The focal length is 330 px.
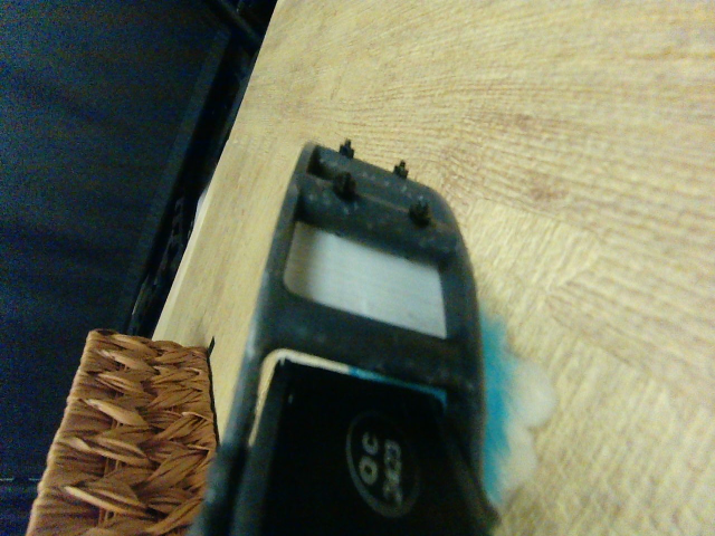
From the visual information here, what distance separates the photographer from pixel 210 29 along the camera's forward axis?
0.65 m

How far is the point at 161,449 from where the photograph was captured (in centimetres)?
18.0

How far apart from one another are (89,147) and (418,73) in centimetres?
64.2

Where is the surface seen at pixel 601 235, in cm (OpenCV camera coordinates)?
(6.3, -0.4, 7.4)

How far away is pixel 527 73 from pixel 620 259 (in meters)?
0.07

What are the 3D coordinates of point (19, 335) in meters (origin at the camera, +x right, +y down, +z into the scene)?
(-0.531, 0.144, 0.555)

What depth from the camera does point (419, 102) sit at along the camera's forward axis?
14.9 centimetres

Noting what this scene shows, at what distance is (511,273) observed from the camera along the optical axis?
88 mm

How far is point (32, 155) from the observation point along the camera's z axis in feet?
1.77

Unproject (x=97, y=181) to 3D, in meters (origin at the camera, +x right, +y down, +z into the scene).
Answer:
(-0.425, -0.127, 0.594)

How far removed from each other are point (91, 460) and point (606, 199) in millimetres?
227

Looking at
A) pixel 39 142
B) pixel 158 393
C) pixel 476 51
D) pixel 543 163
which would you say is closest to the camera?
pixel 543 163

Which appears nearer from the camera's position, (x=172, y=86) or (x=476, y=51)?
(x=476, y=51)

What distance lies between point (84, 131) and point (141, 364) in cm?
54.3

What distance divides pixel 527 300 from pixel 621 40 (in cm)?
7.6

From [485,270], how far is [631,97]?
0.06 m

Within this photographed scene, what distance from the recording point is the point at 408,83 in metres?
0.16

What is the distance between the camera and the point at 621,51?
0.08m

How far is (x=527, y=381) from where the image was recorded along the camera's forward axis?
76 mm

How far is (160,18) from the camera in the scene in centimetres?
60.3

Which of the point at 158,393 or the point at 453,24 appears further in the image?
the point at 158,393

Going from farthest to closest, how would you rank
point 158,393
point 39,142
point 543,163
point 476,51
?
point 39,142, point 158,393, point 476,51, point 543,163

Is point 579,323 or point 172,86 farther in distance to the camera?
point 172,86
